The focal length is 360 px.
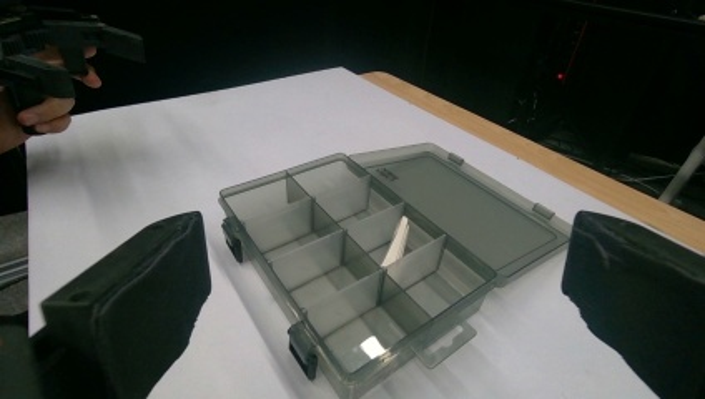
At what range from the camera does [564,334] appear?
0.861 ft

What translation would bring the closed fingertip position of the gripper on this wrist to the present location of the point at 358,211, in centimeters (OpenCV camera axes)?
(-0.3, 0.6, 24.6)

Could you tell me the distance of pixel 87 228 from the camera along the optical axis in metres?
0.326

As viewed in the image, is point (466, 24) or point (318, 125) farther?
point (466, 24)

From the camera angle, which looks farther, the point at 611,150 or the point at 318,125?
the point at 611,150

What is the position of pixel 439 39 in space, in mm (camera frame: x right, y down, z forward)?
(372, -678, 1524)

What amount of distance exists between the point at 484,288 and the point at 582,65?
1776 mm

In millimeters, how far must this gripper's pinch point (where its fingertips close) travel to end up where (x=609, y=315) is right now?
61

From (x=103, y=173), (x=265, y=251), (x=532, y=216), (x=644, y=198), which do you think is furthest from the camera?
(x=644, y=198)

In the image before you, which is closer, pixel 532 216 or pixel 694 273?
pixel 694 273

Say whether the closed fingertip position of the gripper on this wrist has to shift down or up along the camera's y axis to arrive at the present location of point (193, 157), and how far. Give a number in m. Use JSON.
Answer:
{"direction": "up", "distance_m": 0.057}

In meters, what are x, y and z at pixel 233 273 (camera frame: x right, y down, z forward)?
(-0.096, 0.060, 0.293)

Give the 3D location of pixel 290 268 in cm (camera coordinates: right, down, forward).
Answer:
(-4.5, 5.1, 26.5)

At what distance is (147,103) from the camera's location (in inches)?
21.09

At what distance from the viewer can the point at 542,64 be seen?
5.252 ft

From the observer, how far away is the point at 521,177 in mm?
425

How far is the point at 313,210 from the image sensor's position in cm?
31.4

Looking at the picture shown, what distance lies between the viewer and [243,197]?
0.324 m

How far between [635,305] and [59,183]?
47.7 cm

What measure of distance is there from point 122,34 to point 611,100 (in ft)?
5.489

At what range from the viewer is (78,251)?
0.304 metres

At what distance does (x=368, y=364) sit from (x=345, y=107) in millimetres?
435

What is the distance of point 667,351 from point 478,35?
5.243 ft

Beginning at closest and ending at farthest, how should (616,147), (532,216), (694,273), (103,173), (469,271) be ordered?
(694,273) < (469,271) < (532,216) < (103,173) < (616,147)

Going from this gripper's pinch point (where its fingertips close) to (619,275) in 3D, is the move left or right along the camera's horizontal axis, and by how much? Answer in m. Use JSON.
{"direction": "right", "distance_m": 0.043}

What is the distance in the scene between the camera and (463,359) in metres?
0.244

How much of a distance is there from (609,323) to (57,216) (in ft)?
1.381
